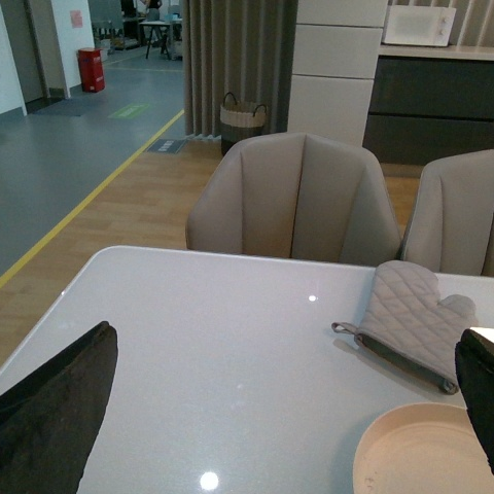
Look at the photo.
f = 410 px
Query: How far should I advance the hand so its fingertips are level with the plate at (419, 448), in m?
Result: 0.199
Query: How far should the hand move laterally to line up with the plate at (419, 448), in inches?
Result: right by 7.1
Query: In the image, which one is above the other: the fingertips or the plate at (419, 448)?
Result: the fingertips
